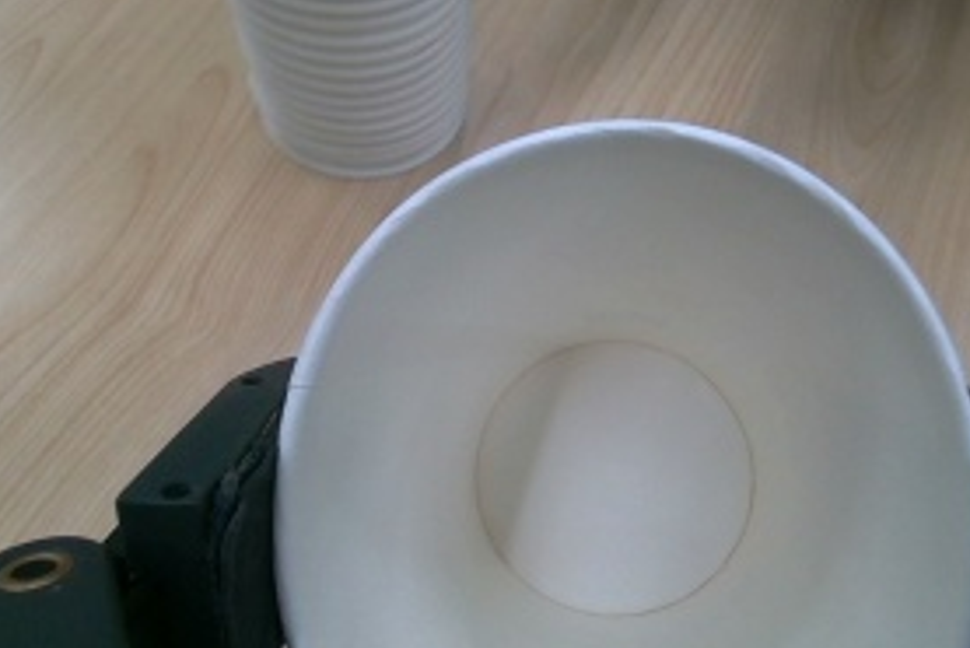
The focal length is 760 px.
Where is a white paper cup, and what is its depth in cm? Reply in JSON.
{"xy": [355, 40], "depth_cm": 20.4}
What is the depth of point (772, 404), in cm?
9.1
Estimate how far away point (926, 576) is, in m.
0.072
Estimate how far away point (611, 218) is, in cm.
8.4
